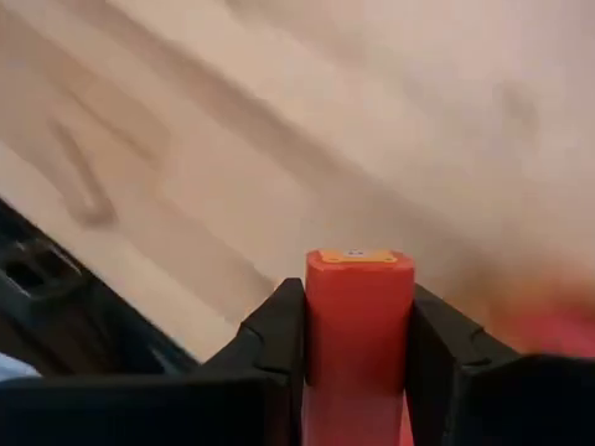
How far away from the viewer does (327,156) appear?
0.780 ft

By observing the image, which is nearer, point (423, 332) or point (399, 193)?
point (423, 332)

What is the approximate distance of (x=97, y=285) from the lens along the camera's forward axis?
32.3cm

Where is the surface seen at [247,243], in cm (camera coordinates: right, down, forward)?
(-3.3, 1.4, 26.8)

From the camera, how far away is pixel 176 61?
0.261 metres

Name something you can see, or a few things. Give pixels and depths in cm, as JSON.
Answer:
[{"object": "red block", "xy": [360, 325], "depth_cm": 8.5}]

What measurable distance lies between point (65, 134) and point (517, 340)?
0.338 m

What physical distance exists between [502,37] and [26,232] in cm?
37.4

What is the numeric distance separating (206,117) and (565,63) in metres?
0.201

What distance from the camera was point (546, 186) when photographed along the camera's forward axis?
20.0cm

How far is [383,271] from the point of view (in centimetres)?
8.4

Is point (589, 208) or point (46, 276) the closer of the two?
point (589, 208)

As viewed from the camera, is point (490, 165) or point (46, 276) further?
point (46, 276)

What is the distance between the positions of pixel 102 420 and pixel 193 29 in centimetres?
26.2

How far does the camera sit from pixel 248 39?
0.792 ft

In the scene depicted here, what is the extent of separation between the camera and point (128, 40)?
27.1 cm

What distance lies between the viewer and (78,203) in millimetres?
314

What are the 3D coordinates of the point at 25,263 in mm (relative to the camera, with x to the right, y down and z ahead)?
(-201, 30, 298)
